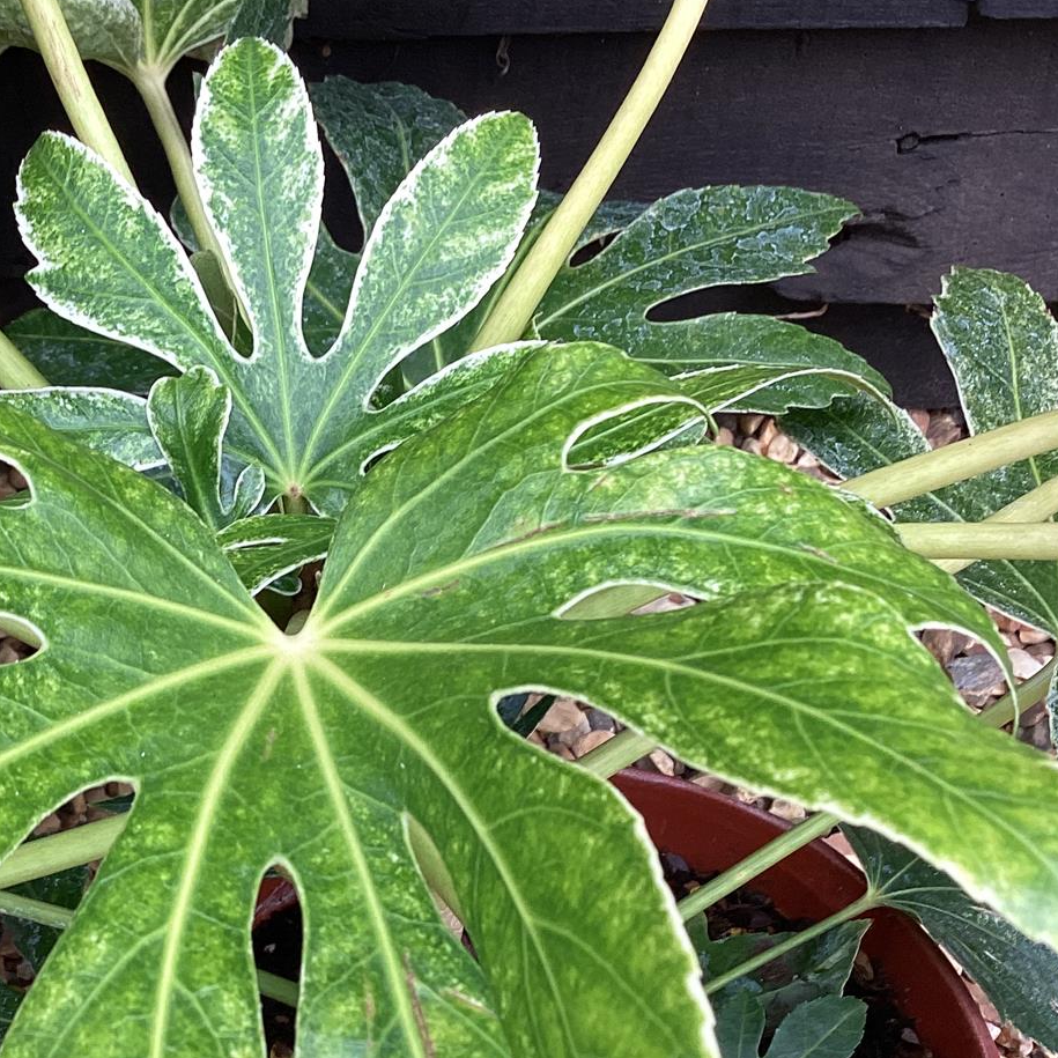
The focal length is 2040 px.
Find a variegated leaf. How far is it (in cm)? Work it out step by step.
Pixel: (278, 265)
Opposite edges: (28, 239), (490, 281)
Size in pixels = sqrt((490 - 28)^2 + (281 - 239)^2) = 464 px
True size ≈ 10.5 cm
Distance = focal length * true size / size in pixels = 2040 * 10.5 / 464 = 46.2 cm
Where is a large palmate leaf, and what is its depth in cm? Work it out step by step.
Pixel: (634, 265)
Opposite edges: (313, 106), (883, 390)
Size in pixels = sqrt((883 - 313)^2 + (390 - 106)^2) = 637 px
True size ≈ 16.8 cm
Distance = focal length * true size / size in pixels = 2040 * 16.8 / 637 = 53.8 cm
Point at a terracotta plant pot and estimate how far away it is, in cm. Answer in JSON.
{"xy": [930, 1016], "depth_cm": 64.0}
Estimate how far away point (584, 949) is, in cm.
33.0
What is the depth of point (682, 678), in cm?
35.0
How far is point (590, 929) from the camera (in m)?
0.331
